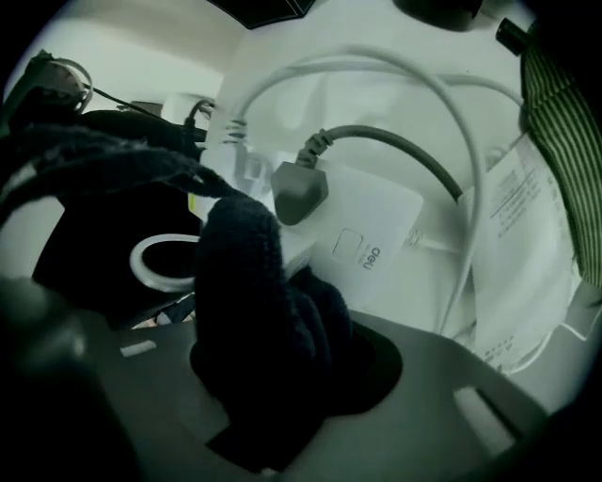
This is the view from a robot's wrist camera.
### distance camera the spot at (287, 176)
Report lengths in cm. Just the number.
8.2

